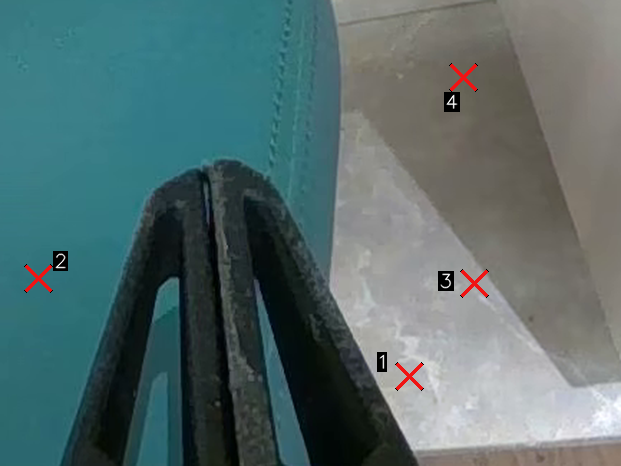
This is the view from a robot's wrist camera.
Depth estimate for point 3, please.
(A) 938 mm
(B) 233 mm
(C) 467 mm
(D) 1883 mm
A
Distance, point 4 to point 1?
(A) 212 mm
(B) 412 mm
B
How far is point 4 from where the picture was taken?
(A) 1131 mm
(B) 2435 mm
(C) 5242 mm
A
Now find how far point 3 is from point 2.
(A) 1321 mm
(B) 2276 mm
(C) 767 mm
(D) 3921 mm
C
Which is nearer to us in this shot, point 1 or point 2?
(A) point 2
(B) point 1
A
